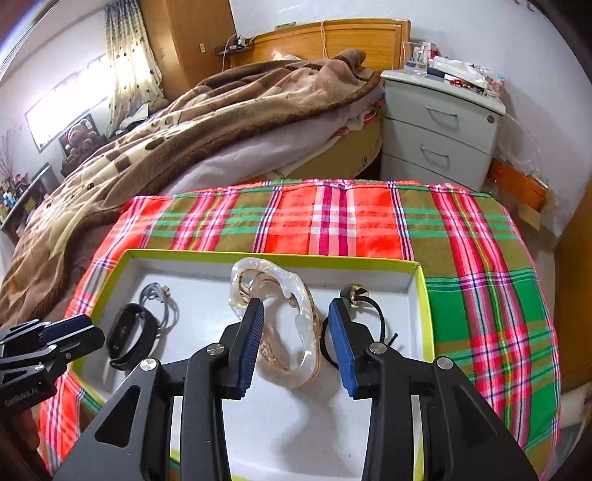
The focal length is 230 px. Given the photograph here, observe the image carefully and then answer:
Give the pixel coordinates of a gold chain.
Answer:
[296,333]

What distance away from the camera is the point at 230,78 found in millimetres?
979

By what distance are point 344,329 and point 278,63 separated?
132.4 cm

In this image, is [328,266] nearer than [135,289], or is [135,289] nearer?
[328,266]

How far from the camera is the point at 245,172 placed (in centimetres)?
46.8

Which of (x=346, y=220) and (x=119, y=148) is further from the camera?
(x=119, y=148)

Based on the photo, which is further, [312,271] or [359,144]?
[359,144]

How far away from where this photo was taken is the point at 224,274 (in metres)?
0.188

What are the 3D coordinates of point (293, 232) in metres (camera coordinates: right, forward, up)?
(-0.001, 0.214, 0.015)

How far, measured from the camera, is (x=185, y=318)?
17.4cm

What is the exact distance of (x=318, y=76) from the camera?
593 millimetres

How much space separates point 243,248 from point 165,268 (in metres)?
0.084

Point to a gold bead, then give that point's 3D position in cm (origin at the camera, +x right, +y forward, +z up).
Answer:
(355,296), at (4.3, 15.5, -3.4)

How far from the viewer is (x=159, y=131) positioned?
2.556ft

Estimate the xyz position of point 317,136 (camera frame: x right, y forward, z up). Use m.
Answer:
(0.059, 0.529, 0.285)

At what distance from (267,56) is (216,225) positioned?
5.295ft

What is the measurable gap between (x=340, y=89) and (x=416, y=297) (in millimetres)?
658

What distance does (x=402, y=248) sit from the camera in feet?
0.617

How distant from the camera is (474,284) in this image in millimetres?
152
